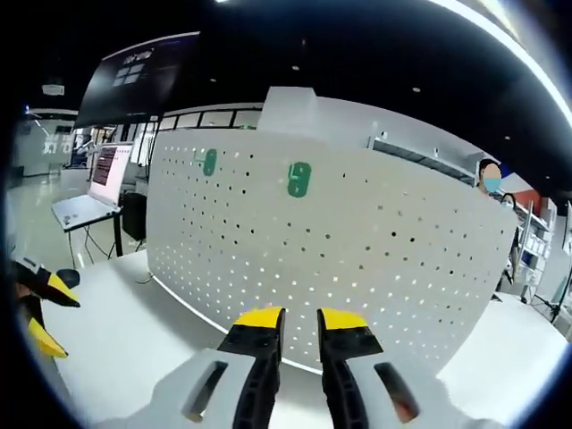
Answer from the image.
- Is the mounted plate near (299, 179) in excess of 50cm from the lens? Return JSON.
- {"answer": false}
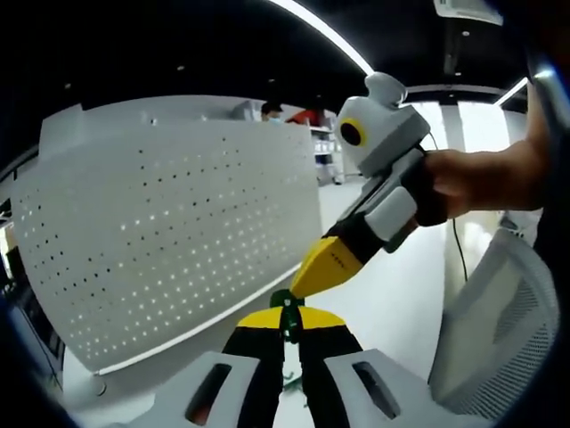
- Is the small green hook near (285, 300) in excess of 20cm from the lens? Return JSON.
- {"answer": false}
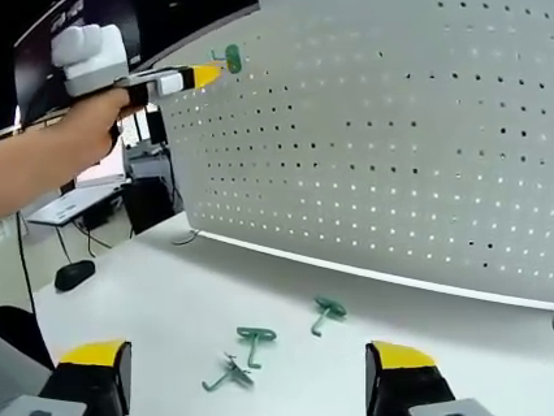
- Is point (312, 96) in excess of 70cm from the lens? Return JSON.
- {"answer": false}
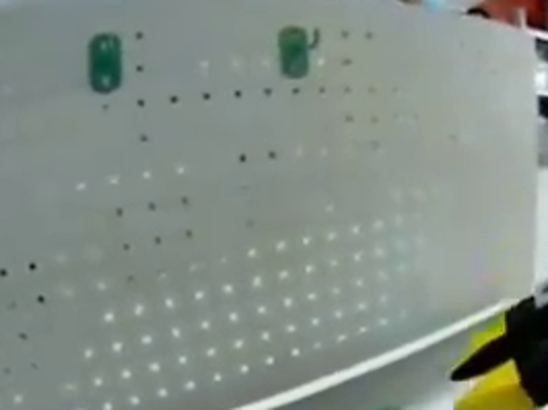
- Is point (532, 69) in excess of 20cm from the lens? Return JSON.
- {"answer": true}
